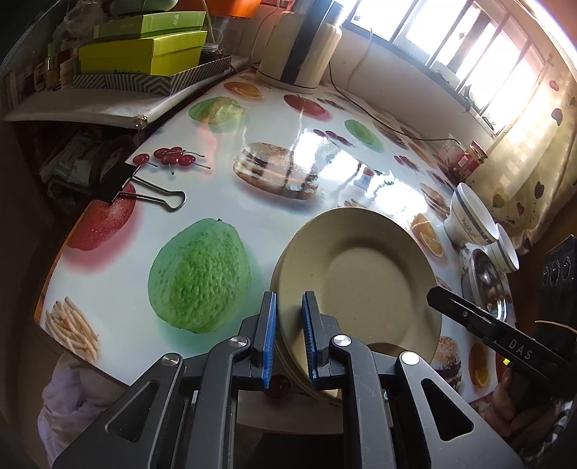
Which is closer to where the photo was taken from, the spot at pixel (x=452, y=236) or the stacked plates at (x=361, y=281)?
The stacked plates at (x=361, y=281) sits closer.

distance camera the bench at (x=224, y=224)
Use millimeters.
176 mm.

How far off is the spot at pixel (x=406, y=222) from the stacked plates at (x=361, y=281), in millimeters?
About 165 mm, straight-line.

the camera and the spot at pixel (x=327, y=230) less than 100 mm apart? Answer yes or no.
no

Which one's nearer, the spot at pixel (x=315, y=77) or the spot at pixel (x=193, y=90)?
The spot at pixel (x=193, y=90), it seems.

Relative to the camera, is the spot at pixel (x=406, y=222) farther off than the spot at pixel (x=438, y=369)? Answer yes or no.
yes

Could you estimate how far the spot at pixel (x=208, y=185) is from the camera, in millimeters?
Looks like 191 mm.

